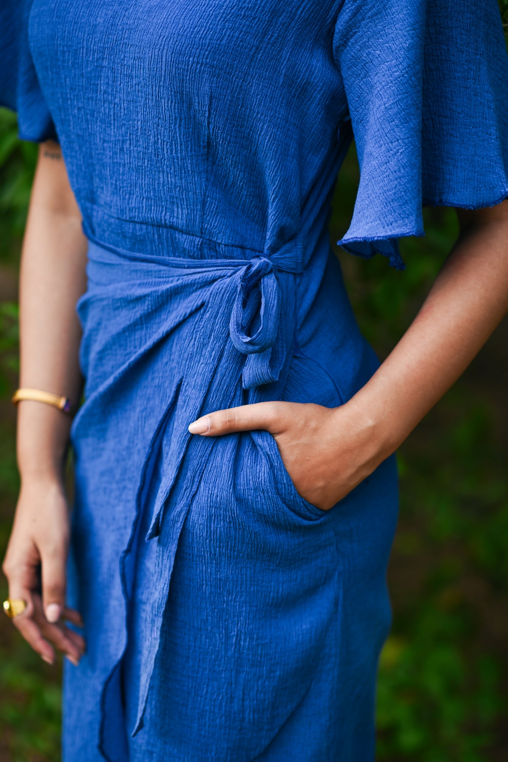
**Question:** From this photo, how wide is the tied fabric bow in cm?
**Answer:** 4.2

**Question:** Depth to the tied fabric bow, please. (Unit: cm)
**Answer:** 85.0

